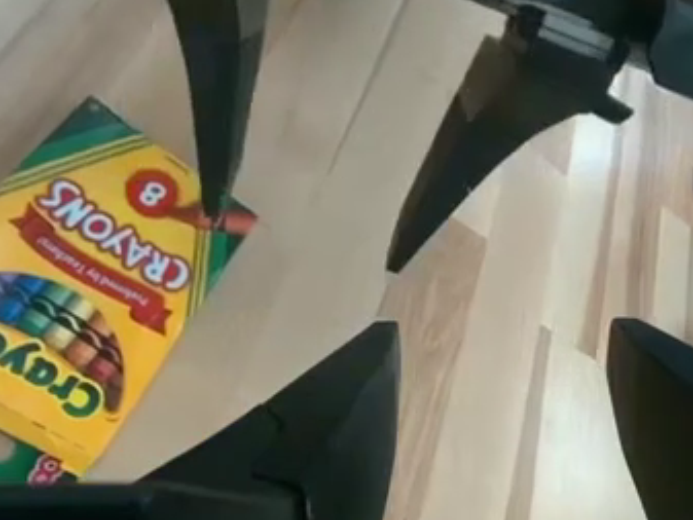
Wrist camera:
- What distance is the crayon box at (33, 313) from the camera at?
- Somewhere near 0.211 metres.
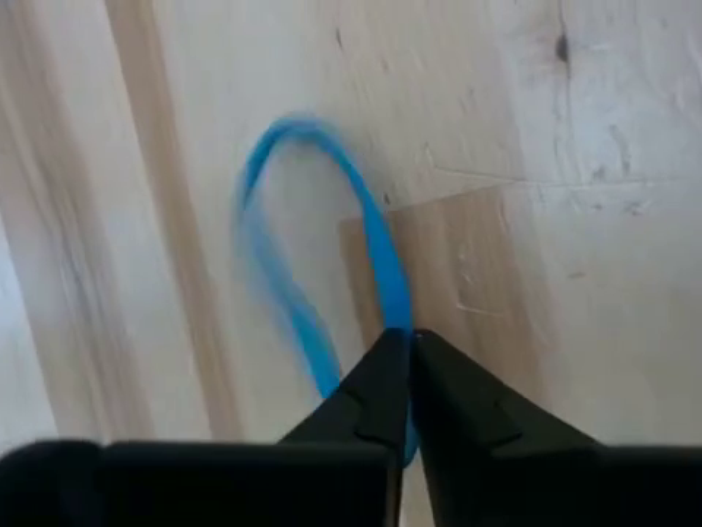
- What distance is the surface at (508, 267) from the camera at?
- Somewhere near 0.095 metres.
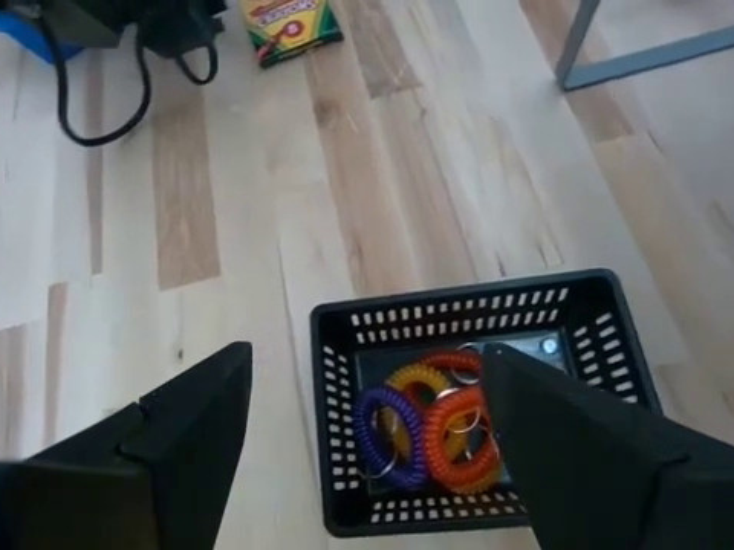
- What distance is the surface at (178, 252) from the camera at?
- Somewhere near 0.348 metres.
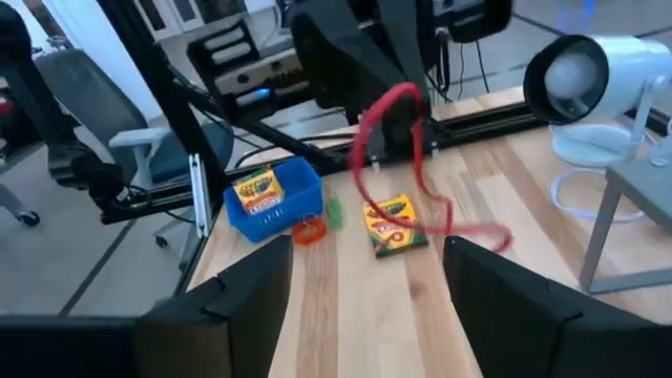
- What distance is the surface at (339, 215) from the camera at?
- Somewhere near 0.545 metres.
